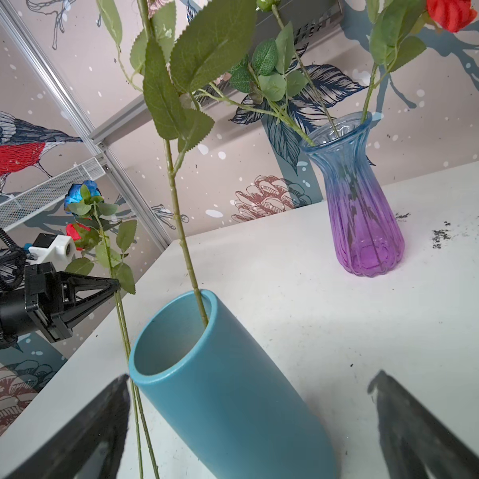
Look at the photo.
[request] Which way, right or left in the camera view, would the purple vase at [368, 236] need to slide to close the horizontal gap with the blue vase at [205, 375]?
[reply] left
[request] In a depth map where nearer surfaces are rendered brighter, which of the purple vase at [368, 236] or the blue vase at [205, 375] would appear brighter?
[reply] the blue vase
[request] Going straight to the purple vase at [368, 236] from the blue vase at [205, 375], does the wrist move toward the image's left or right side?
[reply] right
[request] Relative to the purple vase at [368, 236], does the blue vase at [205, 375] belong to the foreground or the background of the shot?
[reply] the foreground
